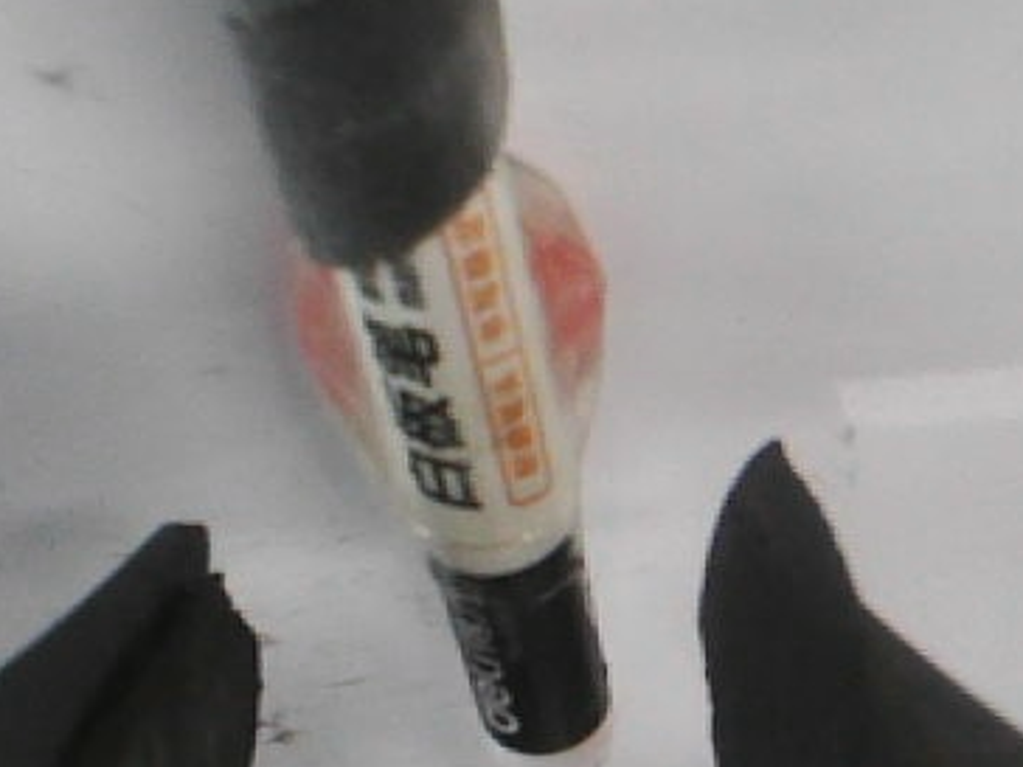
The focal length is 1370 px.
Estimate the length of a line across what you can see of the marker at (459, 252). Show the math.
Actual size ≈ 2.6 cm
Endpoints: (298, 295), (576, 222)
Size in the image = √((576 - 298)² + (295 - 222)²) = 287 px
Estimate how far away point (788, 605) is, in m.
0.104
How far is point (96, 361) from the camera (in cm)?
14.0
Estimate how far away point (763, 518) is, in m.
0.113
